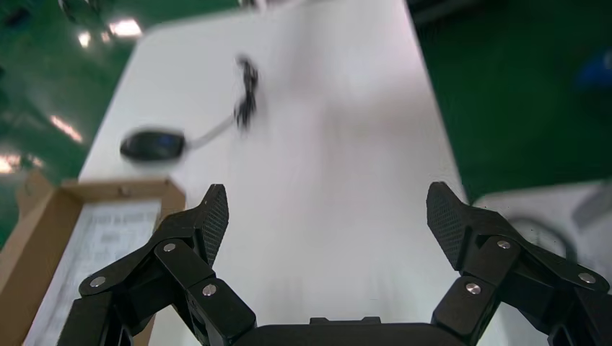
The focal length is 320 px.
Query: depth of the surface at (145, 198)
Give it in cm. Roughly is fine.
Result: 46 centimeters
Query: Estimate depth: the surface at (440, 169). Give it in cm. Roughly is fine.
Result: 40 centimeters
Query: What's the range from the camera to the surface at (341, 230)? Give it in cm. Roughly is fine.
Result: 39 centimeters
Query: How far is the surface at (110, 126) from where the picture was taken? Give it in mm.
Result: 581 millimeters
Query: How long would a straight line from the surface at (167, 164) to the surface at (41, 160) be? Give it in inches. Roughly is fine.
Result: 57 inches
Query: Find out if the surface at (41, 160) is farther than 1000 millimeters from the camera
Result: yes
